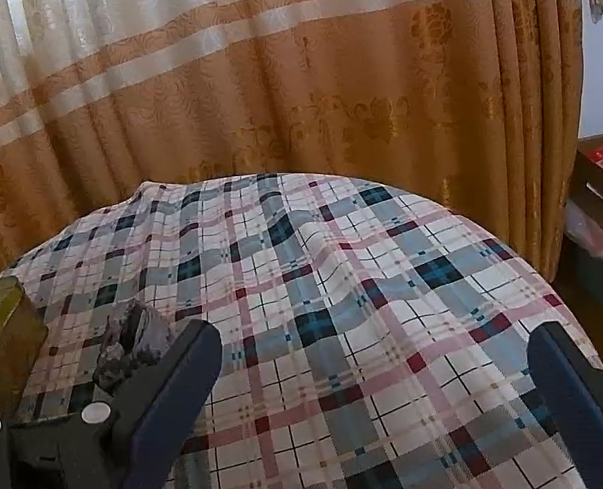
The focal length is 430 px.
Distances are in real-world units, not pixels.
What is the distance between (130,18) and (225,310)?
1.457 feet

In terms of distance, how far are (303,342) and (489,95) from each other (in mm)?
566

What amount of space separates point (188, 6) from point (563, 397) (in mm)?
560

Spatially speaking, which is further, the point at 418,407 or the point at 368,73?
the point at 368,73

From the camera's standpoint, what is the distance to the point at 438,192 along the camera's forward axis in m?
0.79

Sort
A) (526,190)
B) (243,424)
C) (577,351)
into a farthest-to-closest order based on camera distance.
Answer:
(526,190), (243,424), (577,351)

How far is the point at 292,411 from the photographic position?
19.7 cm

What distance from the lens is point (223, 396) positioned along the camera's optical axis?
8.60 inches

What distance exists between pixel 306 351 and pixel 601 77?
100.7 centimetres

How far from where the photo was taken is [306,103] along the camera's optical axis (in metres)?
0.60

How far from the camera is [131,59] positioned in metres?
0.51

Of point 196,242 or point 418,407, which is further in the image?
point 196,242

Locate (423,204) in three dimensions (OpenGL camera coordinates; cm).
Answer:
(8.9, 2.9, -30.0)

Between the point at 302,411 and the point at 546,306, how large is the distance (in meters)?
0.13

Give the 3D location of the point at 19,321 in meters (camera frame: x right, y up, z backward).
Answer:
(-0.221, -0.063, -0.272)

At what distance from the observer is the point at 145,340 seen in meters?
0.23

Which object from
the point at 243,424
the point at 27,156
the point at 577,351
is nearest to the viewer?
the point at 577,351

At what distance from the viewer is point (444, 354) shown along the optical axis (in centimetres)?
18.9

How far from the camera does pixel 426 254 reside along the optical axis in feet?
0.83

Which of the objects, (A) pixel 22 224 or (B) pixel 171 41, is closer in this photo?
(B) pixel 171 41

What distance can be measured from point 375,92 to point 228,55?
263 millimetres

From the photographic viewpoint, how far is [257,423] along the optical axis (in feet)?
0.65

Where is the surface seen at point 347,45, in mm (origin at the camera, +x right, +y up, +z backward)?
(65, 311, -610)
